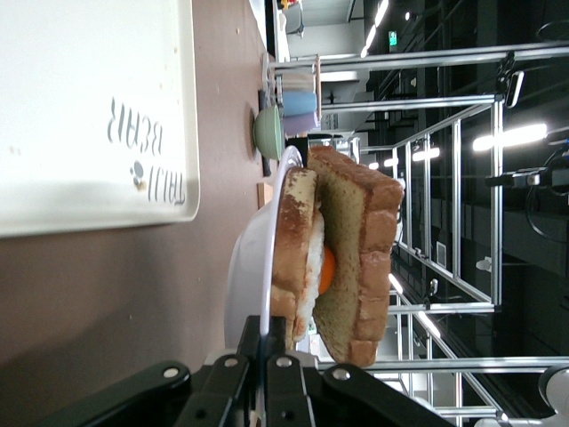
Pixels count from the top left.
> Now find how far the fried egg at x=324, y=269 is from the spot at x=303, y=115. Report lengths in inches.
About 39 inches apart.
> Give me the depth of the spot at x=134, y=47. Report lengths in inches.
The camera is 10 inches from the spot at x=134, y=47.
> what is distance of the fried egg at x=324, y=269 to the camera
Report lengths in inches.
The depth is 9 inches.
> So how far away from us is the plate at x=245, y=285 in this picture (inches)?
Estimated at 7 inches.
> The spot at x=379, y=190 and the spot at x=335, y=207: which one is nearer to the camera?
The spot at x=379, y=190 is closer to the camera.
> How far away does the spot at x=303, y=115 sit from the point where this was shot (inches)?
Approximately 44 inches.
